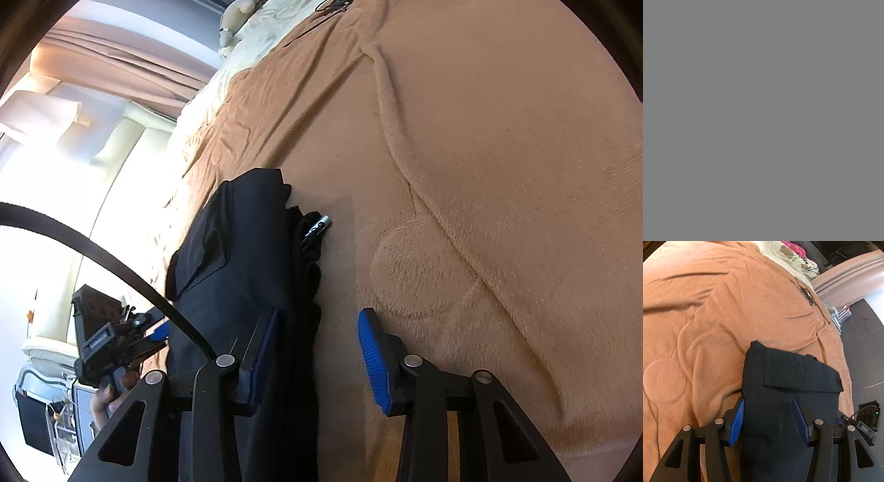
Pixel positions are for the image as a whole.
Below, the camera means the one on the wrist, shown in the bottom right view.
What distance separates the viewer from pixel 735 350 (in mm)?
159

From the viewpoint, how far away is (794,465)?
0.103 meters

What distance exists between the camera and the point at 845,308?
1292 millimetres

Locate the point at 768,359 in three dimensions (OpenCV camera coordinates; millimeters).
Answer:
(6, -3, 143)

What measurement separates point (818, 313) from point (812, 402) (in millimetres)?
490

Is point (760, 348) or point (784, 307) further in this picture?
point (784, 307)

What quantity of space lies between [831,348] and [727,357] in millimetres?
434

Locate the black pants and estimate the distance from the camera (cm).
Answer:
(785, 389), 14.0 cm

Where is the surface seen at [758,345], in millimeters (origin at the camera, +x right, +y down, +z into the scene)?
(-7, -21, 148)

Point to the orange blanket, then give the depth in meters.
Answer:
(693, 334), 0.128 meters

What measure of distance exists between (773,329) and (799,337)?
84 millimetres

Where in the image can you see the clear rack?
(840, 315)

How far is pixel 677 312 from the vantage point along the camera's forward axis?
0.392 ft

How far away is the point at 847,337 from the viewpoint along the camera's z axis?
1319mm

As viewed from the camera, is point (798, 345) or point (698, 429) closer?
point (698, 429)

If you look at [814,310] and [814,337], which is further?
[814,310]

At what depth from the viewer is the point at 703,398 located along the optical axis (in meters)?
0.109

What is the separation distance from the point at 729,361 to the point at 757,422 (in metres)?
0.084

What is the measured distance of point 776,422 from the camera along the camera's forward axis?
0.116 m

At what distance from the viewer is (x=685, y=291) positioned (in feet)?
0.431
